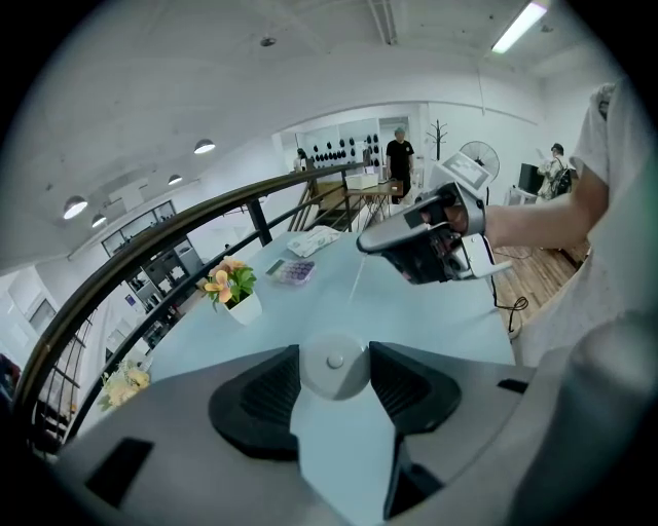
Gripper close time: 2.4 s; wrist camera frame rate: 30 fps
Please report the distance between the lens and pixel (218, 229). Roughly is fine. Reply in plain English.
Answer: The camera is 4.5 m from pixel (218, 229).
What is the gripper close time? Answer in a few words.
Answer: 2.4 s
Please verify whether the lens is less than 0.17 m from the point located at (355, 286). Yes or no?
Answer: No
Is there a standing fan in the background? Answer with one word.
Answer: Yes
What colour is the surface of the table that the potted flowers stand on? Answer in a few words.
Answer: Pale blue
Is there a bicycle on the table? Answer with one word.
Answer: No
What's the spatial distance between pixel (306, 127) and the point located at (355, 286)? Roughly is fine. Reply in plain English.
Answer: About 5.1 m.
